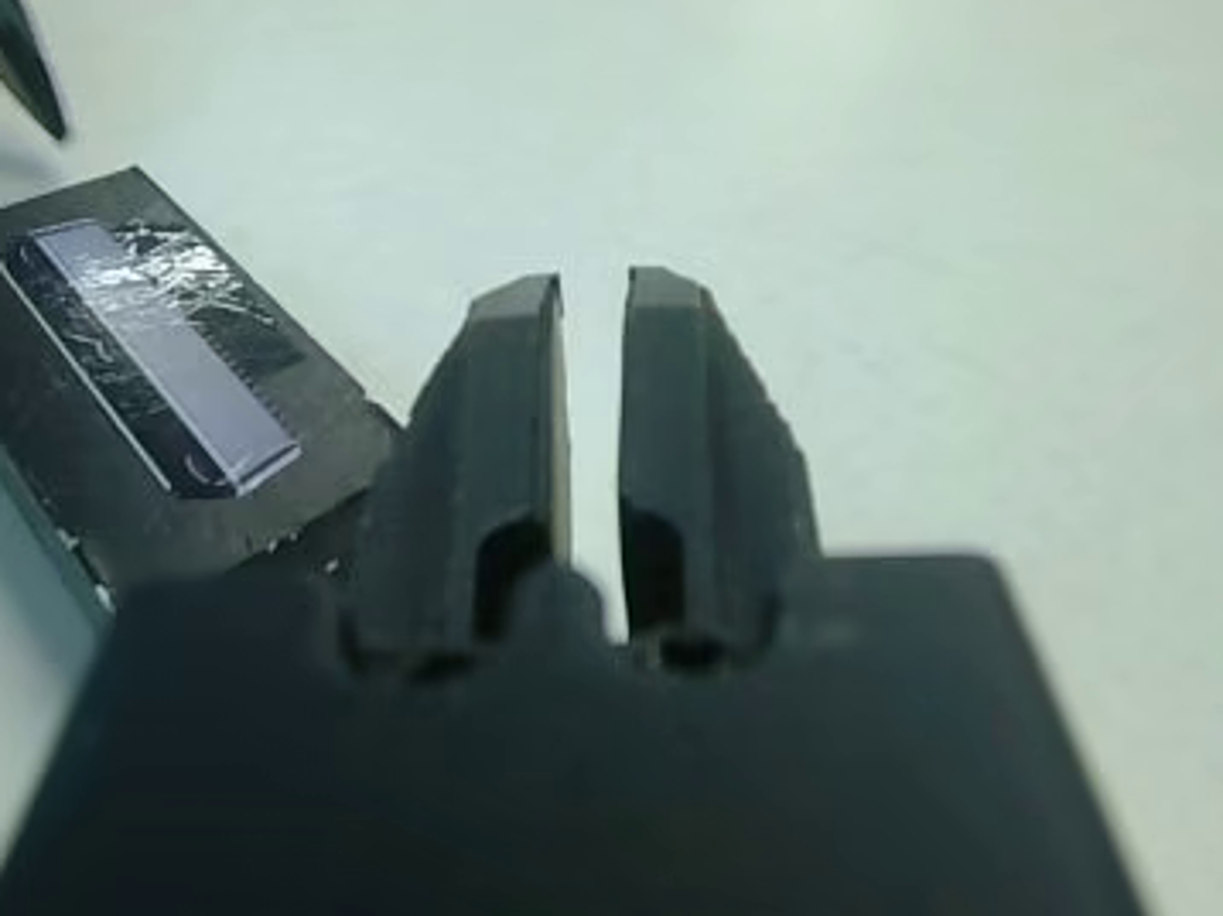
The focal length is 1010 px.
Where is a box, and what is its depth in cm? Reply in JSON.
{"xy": [169, 425], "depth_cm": 17.8}
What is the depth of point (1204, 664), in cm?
18.9
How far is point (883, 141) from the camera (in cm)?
32.2
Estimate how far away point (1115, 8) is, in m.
0.418
